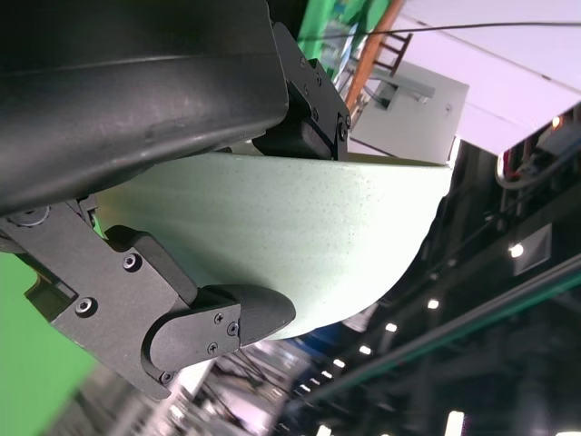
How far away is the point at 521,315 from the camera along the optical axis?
3.596 meters

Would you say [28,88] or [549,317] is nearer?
[28,88]

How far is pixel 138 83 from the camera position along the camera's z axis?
6.4cm

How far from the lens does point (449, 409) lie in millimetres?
4108

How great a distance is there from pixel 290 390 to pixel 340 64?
5.811 metres

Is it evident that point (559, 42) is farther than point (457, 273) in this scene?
No

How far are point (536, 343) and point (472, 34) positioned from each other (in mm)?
2997

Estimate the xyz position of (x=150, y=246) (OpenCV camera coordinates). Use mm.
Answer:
(-39, 7, 94)

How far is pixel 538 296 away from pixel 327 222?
4.044 m

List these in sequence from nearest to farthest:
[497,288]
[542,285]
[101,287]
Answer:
[101,287], [542,285], [497,288]

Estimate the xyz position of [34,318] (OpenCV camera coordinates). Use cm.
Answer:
(-33.5, 12.7, 44.7)

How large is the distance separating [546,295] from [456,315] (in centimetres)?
134.9

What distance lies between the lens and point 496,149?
2308mm

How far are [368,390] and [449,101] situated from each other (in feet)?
17.888

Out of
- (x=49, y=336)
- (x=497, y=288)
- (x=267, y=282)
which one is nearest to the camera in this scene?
(x=267, y=282)

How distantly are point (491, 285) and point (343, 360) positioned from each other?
2.816 metres

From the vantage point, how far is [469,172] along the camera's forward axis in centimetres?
541.9

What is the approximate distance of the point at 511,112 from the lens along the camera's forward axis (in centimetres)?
193.6

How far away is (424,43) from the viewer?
178.5 centimetres

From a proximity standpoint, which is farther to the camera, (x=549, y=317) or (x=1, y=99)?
(x=549, y=317)

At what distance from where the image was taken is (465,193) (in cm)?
533.0

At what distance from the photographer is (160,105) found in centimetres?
6.8

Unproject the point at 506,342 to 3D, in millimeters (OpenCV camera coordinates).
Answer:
(2181, 1293, 3662)
